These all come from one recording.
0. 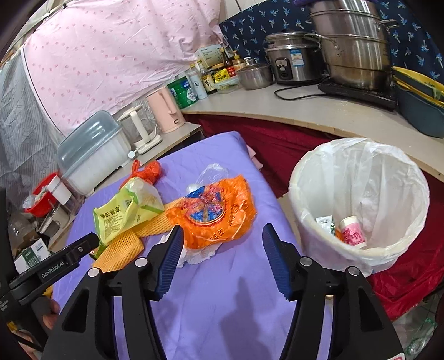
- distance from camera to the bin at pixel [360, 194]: 30.9 centimetres
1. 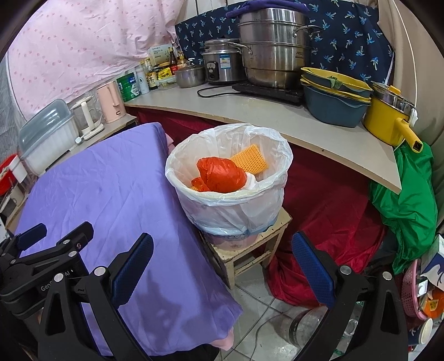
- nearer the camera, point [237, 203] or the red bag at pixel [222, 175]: point [237, 203]
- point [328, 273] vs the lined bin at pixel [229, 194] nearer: point [328, 273]
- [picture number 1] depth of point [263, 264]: 85.5 centimetres
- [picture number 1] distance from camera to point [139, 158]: 42.4 centimetres
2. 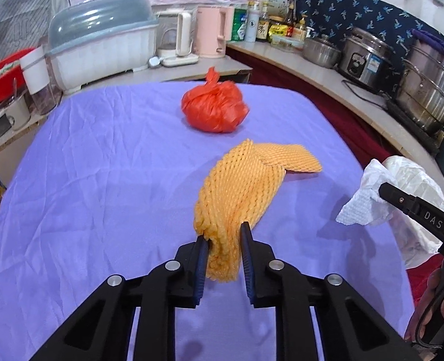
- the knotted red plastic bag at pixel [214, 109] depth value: 27.7 centimetres
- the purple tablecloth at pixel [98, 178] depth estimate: 22.4 centimetres
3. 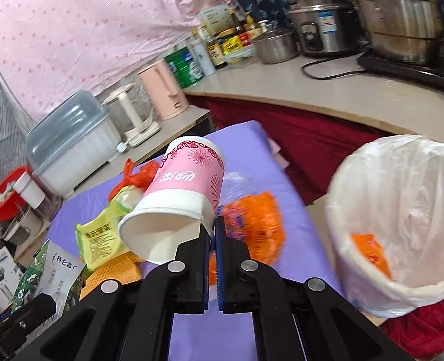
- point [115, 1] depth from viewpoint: 62.5 centimetres
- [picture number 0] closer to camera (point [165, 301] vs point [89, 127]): point [165, 301]
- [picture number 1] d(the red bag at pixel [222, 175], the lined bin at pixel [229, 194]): 5.6 centimetres
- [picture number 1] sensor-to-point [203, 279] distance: 24.6 centimetres
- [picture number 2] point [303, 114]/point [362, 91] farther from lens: point [362, 91]
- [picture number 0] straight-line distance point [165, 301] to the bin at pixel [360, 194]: 44.8 centimetres
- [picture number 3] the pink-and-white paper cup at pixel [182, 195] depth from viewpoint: 11.4 centimetres
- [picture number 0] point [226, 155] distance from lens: 43.3 centimetres
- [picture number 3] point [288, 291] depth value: 7.1 centimetres
